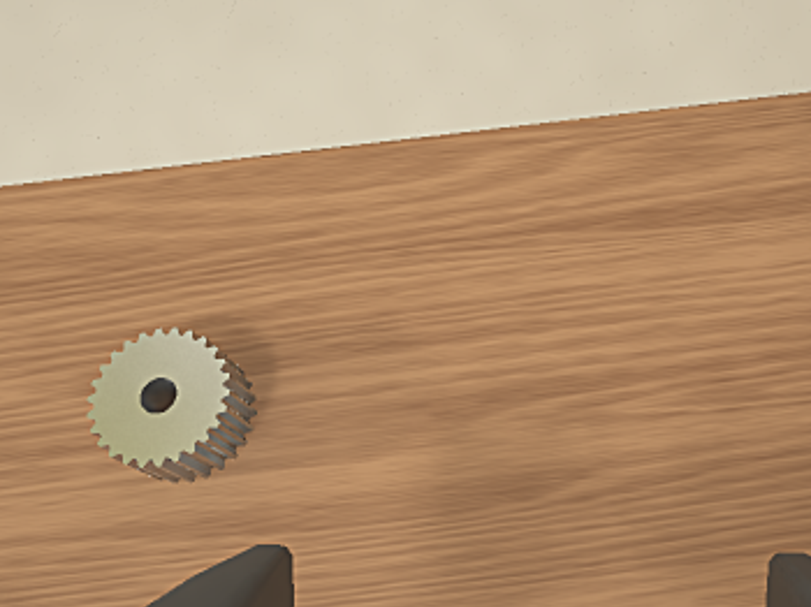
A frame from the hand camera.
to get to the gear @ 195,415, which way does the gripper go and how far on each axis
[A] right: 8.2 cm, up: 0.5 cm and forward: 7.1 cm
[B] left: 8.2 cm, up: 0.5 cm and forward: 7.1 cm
B
